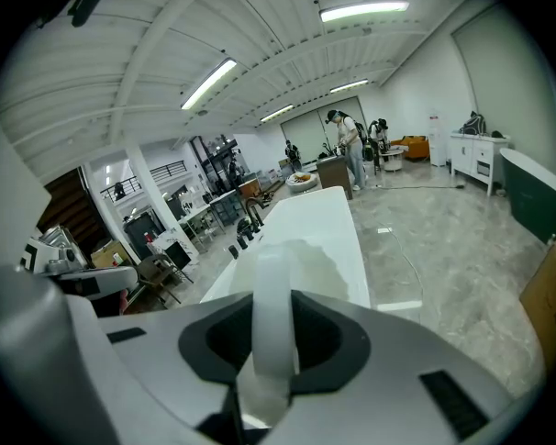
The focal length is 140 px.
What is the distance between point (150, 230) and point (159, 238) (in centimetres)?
76.4

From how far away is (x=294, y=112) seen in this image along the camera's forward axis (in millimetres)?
4646

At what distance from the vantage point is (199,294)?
5.031 feet

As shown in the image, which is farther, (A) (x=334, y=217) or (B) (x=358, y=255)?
(A) (x=334, y=217)

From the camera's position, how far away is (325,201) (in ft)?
4.56

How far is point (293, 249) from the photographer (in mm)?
1393

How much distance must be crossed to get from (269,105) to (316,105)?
1.96 metres

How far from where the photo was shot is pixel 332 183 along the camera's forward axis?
2181mm

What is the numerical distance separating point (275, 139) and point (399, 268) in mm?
5864

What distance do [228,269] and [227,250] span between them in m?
1.71

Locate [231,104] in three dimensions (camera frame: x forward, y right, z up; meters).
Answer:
(2.885, -1.203, 3.101)

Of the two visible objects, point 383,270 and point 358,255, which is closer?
point 358,255

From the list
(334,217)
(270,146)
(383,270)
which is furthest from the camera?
(270,146)

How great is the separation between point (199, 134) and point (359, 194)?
13.770 ft

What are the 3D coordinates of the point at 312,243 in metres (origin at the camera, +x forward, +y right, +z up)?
(1.412, 0.359, -0.220)

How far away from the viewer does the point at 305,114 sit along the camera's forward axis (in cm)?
458.7

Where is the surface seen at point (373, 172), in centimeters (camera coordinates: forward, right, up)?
(303.1, 244.7, 127.5)

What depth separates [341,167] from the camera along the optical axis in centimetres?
198.8

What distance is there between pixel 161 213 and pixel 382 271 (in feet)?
10.80

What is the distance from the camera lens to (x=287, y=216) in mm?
1540

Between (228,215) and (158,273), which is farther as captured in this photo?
(228,215)

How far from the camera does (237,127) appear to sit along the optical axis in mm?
4574

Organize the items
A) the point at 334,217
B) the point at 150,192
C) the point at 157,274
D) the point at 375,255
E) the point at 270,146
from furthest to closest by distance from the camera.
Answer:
1. the point at 270,146
2. the point at 150,192
3. the point at 157,274
4. the point at 334,217
5. the point at 375,255
